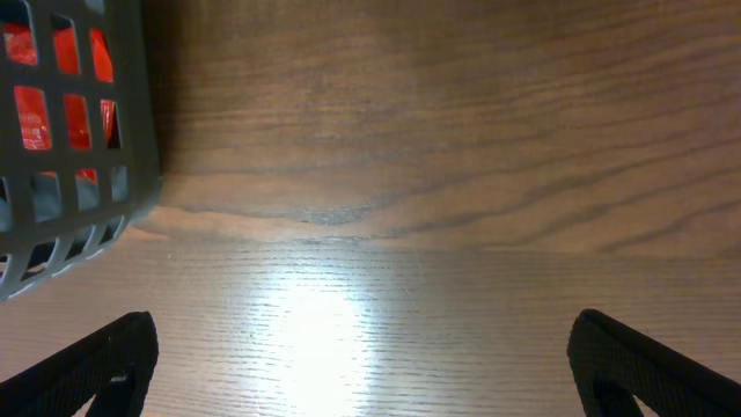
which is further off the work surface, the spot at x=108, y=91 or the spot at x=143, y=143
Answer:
Of the spot at x=108, y=91 and the spot at x=143, y=143, the spot at x=108, y=91 is higher.
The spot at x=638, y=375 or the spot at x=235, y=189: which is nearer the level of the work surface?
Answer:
Of the spot at x=638, y=375 and the spot at x=235, y=189, the spot at x=235, y=189 is lower.
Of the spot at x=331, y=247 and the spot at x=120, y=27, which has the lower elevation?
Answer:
Of the spot at x=331, y=247 and the spot at x=120, y=27, the spot at x=331, y=247 is lower.
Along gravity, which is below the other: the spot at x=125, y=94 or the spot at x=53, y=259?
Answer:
The one that's lower is the spot at x=125, y=94.
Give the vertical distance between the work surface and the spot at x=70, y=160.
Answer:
The spot at x=70, y=160 is 0.08 meters above the work surface.
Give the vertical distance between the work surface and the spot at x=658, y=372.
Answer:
Measured up from the work surface, the spot at x=658, y=372 is at 0.17 meters.
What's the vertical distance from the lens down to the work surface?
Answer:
The camera is 0.24 meters above the work surface.
